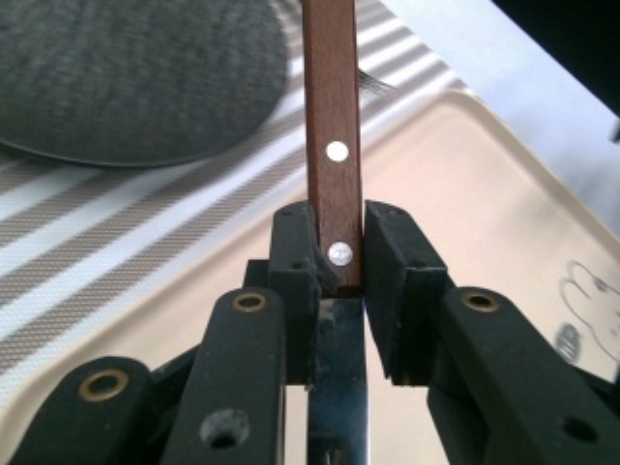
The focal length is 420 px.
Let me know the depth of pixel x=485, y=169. 32.5 centimetres
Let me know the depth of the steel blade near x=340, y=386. 9.2 centimetres
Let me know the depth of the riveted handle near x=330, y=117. 10.3 centimetres
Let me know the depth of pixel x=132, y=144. 19.8 centimetres
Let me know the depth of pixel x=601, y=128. 43.5 centimetres
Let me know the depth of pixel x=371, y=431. 19.6 centimetres
